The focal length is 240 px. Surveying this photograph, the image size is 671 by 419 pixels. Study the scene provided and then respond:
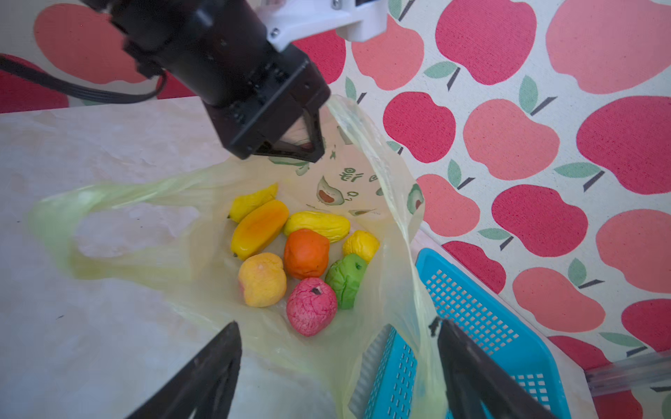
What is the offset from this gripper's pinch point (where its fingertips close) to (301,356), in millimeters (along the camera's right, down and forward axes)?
(-49, 147, 224)

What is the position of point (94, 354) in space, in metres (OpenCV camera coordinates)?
(-0.244, 0.144, 0.236)

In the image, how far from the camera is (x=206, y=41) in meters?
0.11

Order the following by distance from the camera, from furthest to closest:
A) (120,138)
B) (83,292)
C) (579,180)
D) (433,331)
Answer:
(579,180) → (120,138) → (83,292) → (433,331)

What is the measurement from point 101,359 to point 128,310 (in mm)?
45

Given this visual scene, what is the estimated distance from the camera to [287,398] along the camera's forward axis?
0.930 feet

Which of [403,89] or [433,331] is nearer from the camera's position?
[433,331]

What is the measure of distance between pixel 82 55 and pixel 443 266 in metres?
0.74

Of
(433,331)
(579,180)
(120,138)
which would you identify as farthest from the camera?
(579,180)

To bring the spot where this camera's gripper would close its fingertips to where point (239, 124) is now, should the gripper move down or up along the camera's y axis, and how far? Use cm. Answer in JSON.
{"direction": "up", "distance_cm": 9.0}

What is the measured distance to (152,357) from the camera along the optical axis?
0.829 ft

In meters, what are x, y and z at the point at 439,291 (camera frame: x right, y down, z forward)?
(0.186, 0.156, 0.435)

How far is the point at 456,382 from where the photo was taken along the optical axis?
80 mm

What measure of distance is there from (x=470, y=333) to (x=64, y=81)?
845 mm

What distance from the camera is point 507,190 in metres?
0.55

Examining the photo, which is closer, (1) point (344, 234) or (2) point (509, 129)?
(1) point (344, 234)

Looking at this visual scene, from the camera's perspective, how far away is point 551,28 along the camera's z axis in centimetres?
42.5

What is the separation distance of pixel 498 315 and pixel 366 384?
0.834ft

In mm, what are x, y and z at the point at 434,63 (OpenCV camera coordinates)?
(215, -288, 528)

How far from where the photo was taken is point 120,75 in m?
0.48

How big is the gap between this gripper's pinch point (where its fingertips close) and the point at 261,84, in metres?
0.13

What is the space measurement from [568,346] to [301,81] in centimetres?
87.2

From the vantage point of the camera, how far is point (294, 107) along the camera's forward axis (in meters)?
0.13

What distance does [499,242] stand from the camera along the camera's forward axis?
59.6cm

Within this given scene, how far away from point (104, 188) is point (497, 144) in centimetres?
63.4

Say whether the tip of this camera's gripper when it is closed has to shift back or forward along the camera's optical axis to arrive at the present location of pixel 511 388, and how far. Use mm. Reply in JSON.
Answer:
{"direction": "back", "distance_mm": 34}
